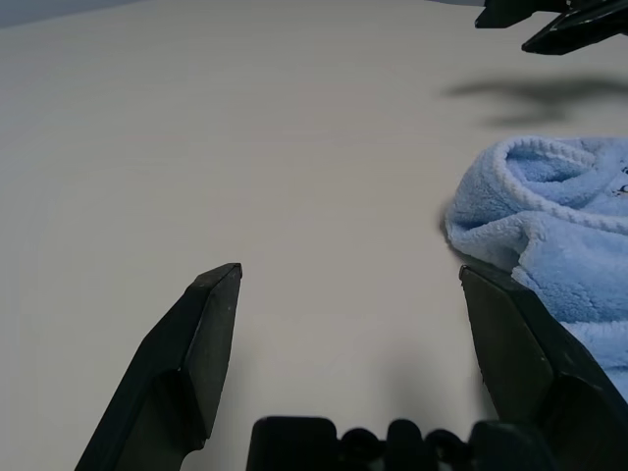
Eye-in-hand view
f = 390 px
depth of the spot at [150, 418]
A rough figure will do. It's roughly 67 millimetres from the lens.
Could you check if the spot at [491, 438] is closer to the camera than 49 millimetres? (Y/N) N
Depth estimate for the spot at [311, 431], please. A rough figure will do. Maybe 65 millimetres.
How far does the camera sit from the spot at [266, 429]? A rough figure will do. 65 millimetres from the camera.
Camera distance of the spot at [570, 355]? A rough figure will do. Estimated at 75 millimetres.
